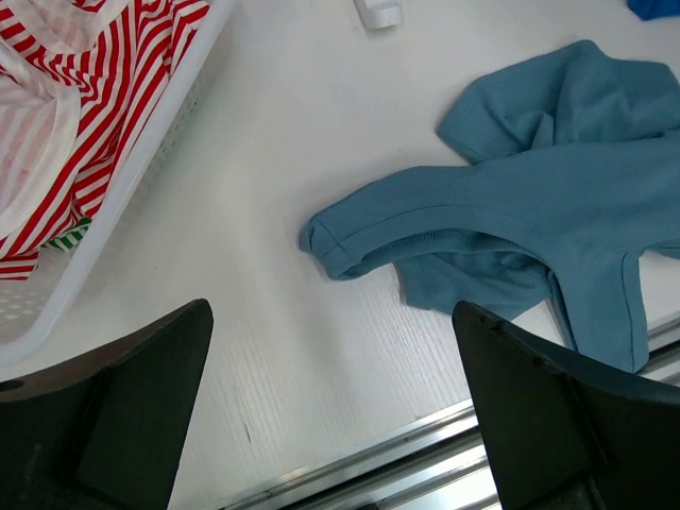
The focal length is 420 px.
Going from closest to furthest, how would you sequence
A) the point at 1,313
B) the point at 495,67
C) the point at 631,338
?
the point at 1,313, the point at 631,338, the point at 495,67

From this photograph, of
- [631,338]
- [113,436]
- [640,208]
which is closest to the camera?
[113,436]

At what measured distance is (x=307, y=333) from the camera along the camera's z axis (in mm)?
349

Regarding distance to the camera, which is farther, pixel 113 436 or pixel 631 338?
pixel 631 338

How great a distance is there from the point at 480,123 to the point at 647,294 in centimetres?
21.2

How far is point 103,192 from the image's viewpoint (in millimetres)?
284

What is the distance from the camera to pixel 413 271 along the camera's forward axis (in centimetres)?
35.0

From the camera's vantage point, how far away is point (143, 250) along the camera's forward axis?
0.355 m

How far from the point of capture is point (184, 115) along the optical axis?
0.336 meters

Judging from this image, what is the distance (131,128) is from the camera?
273 mm

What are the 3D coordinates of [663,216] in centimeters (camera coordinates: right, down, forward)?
(25.1, -3.3, 31.9)

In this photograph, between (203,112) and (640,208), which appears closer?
(640,208)

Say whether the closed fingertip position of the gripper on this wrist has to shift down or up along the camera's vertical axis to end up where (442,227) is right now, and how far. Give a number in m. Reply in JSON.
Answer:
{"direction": "up", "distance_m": 0.044}

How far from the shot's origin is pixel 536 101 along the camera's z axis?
37.4 centimetres

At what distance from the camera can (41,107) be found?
0.830ft

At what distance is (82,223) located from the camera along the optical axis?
0.331 meters

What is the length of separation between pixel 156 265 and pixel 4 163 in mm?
129

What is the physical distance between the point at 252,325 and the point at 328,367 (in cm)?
7.3

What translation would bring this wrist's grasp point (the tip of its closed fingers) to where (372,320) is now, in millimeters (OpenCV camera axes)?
(28, 33, 202)

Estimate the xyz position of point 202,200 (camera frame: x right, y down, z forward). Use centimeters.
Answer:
(-12.2, -5.1, 36.2)

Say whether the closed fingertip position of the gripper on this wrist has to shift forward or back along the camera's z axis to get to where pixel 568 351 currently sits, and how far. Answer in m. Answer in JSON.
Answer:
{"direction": "back", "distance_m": 0.051}

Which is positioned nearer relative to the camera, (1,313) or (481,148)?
(1,313)

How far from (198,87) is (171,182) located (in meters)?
0.084

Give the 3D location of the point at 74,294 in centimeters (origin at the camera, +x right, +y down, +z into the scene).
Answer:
(-16.5, 2.2, 25.3)

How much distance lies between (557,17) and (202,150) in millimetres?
360

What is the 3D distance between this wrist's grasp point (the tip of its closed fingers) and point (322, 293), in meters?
0.205

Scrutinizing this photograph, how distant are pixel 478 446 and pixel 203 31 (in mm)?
375
